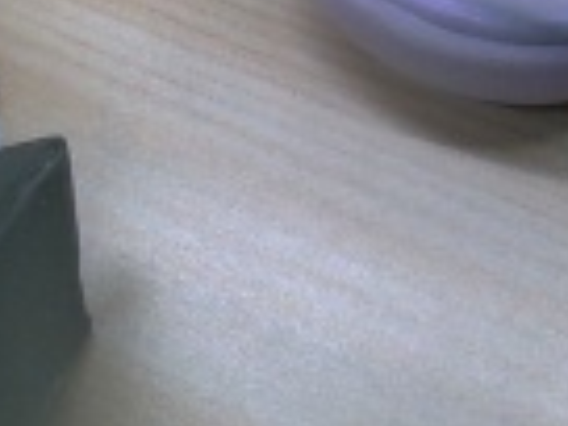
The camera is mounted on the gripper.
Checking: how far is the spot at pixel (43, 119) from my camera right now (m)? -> 0.119
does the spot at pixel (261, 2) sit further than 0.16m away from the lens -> Nope
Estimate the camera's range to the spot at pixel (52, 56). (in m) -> 0.123
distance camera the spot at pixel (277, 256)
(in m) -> 0.109
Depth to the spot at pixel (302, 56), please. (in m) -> 0.120
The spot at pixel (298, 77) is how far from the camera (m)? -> 0.118
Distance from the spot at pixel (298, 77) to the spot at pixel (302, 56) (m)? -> 0.003
